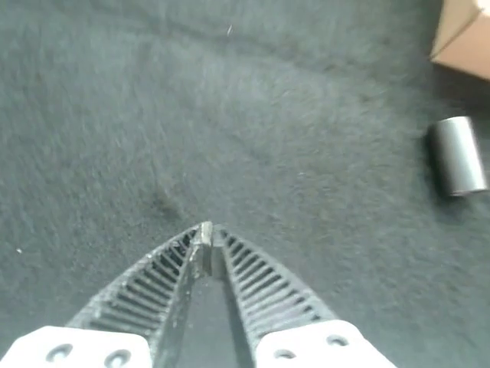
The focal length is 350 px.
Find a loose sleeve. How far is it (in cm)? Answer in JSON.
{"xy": [458, 156], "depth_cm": 15.2}
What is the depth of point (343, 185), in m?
0.16
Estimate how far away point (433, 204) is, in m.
0.16
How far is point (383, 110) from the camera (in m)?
0.17
